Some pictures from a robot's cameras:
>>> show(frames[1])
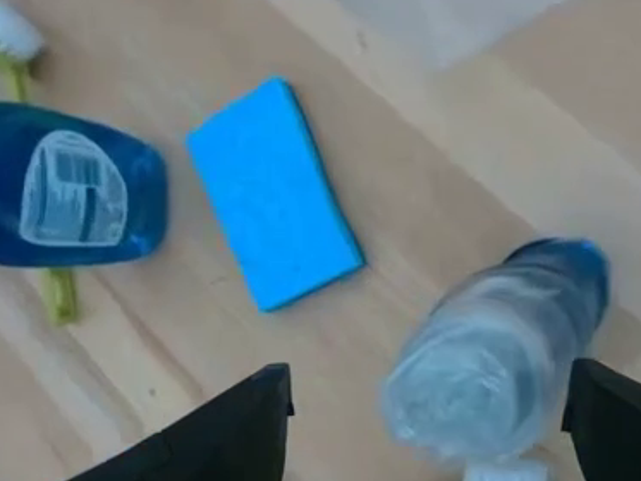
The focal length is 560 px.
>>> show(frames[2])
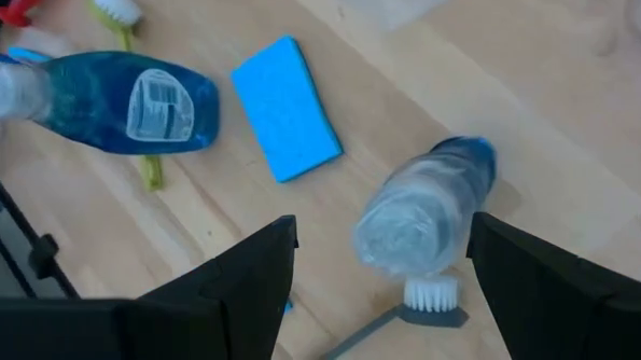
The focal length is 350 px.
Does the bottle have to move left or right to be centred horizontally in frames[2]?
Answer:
right
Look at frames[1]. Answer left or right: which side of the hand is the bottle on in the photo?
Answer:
left
